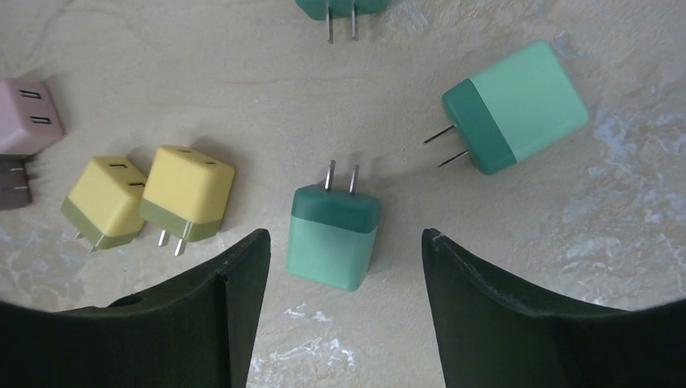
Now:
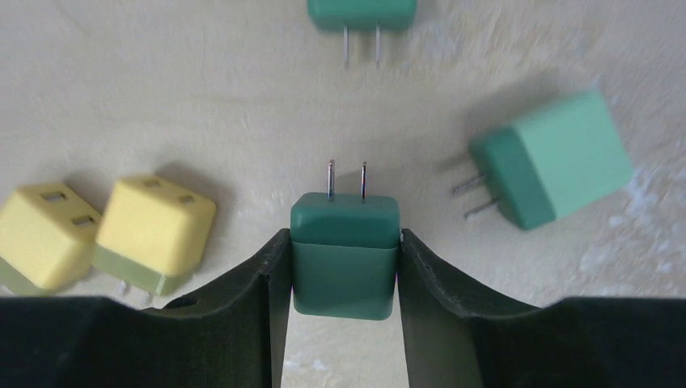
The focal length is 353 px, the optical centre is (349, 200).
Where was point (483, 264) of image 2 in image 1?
[465, 218]
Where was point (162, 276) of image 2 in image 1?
[188, 224]
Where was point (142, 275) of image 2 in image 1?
[175, 222]
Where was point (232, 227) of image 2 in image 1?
[248, 189]
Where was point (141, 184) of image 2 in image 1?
[177, 150]
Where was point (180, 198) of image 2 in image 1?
[206, 162]
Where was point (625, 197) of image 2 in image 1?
[603, 146]
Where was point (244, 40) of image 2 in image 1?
[256, 33]
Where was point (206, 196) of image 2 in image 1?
[227, 163]
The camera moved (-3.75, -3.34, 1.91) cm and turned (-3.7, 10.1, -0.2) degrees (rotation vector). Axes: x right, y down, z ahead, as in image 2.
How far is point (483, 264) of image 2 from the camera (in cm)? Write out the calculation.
Same point in image 1: (465, 218)
Lens distortion: small
Corrected for the turn = (465, 218) rotated by (3.7, -10.1, 0.2) degrees = (399, 195)
Disparity in x = 399 - 483 = -84 px
Pixels from centre = 399 - 349 = 50 px
Depth = (focal length * move right - pixels from centre * move ahead) / disparity = (353 * (-3.75) - 50 * 1.91) / (-84) = (-1323.75 - 95.5) / (-84) = -1419.25 / (-84) = 16.9 cm
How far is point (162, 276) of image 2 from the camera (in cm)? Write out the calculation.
Same point in image 1: (188, 224)
Lens distortion: small
Corrected for the turn = (188, 224) rotated by (3.7, -10.1, 0.2) degrees = (106, 202)
Disparity in y = 202 - 276 = -74 px
Pixels from centre = 202 - 200 = 2 px
Depth = (focal length * move down - pixels from centre * move ahead) / disparity = (353 * (-3.34) - 2 * 1.91) / (-74) = (-1179.02 - 3.82) / (-74) = -1182.84 / (-74) = 16.0 cm
